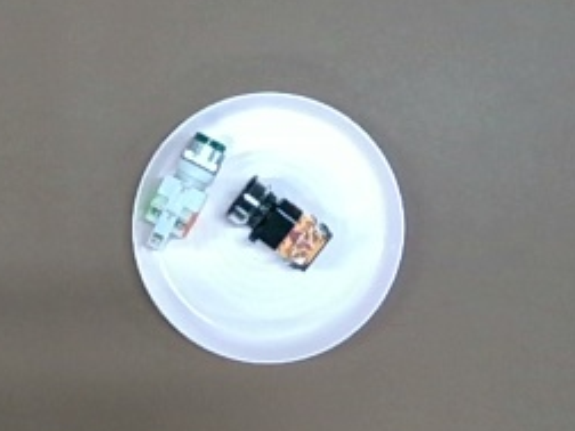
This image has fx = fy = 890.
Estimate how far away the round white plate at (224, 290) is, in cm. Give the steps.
Actual size ≈ 18.4 cm
Edge pixels: (133, 228), (402, 228)
Size in pixels = 402 - 133 = 269 px
Distance from the camera = focal length * actual size / size in pixels = 890 * 18.4 / 269 = 60.9 cm
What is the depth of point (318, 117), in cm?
59.7
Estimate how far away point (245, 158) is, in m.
0.610
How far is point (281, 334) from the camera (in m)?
0.621
